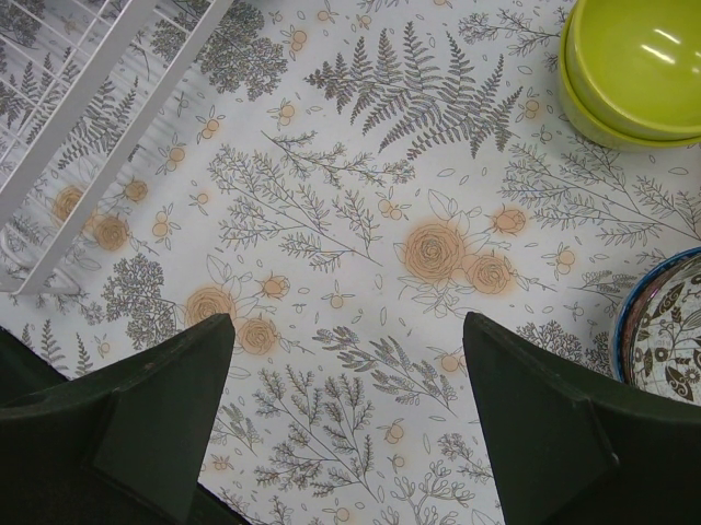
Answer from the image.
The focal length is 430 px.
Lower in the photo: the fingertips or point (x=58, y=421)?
point (x=58, y=421)

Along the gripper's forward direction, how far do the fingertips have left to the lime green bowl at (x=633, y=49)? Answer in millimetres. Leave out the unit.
189

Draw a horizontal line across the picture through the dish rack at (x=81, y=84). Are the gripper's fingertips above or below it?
below

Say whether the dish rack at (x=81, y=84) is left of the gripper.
yes

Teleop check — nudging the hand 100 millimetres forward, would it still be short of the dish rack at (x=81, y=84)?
yes

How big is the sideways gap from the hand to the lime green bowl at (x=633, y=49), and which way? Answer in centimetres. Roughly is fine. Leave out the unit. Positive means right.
17

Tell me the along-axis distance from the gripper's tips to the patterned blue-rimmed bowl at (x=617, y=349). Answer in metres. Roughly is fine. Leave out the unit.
0.03

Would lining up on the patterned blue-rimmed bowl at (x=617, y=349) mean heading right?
yes

